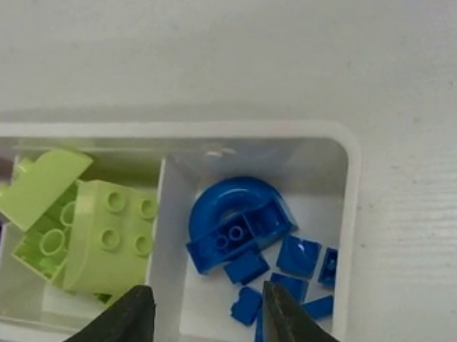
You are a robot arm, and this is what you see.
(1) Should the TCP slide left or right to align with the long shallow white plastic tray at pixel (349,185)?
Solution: right
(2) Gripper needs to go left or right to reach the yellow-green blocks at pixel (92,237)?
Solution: left
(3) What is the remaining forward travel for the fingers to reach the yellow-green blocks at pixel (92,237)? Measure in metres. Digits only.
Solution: 0.061
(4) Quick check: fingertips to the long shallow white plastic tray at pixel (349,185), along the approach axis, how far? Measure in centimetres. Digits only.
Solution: 5.3
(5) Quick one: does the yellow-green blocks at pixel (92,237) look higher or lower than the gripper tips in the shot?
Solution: higher
